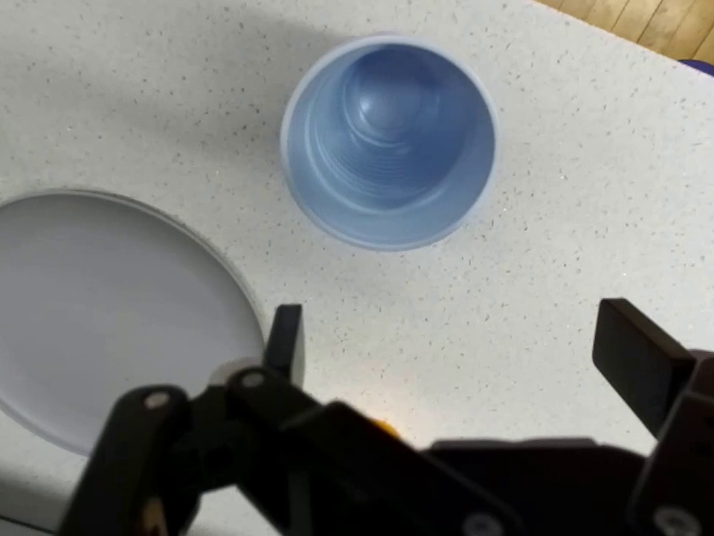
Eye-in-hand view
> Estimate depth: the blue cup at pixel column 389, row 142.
Approximately 34.1 cm.
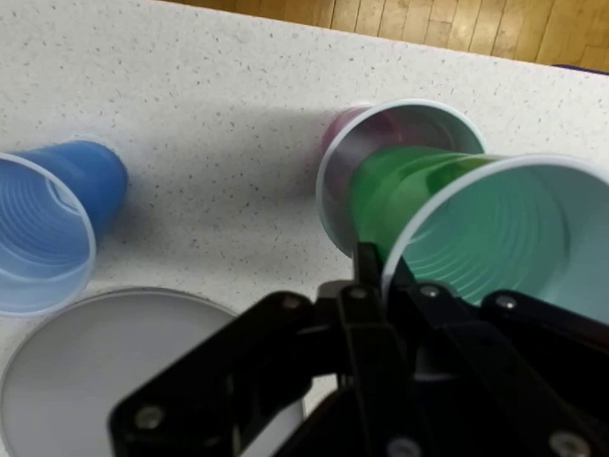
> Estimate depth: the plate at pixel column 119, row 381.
Approximately 40.1 cm.
